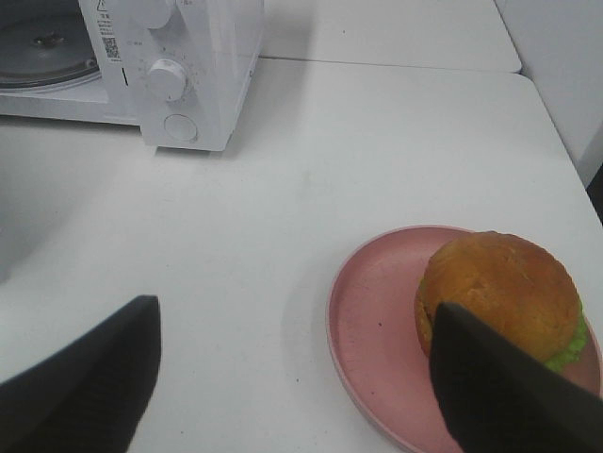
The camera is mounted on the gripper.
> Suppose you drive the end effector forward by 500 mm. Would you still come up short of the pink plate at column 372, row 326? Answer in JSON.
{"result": false}
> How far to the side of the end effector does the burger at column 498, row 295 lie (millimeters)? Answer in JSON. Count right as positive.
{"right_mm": 128}
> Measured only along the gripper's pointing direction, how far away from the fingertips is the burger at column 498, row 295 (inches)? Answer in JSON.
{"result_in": 6.1}
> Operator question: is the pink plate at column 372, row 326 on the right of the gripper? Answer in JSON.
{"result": true}
